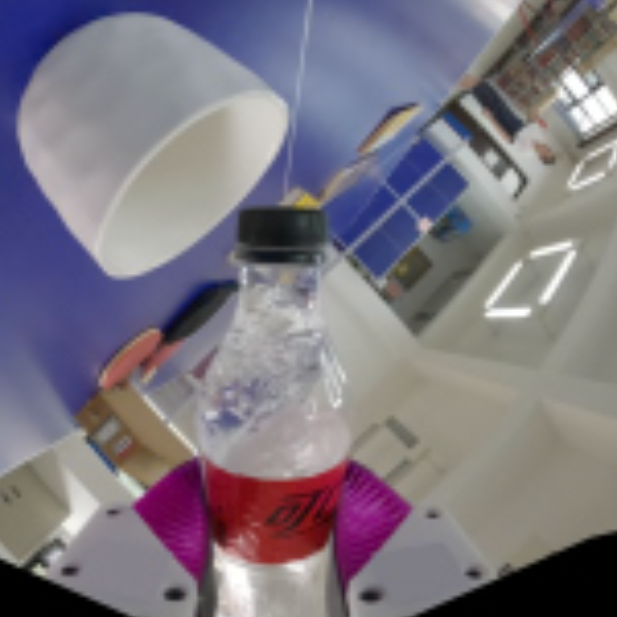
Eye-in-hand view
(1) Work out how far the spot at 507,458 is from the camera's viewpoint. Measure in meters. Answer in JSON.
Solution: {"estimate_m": 2.72}
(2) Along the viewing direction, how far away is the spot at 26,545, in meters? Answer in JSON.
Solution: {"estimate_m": 1.50}
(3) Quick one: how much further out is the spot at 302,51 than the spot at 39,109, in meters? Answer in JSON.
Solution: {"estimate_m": 0.15}
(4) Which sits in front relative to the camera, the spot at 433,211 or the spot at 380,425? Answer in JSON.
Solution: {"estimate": "spot at 380,425"}
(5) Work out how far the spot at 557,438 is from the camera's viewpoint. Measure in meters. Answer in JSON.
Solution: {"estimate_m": 2.77}
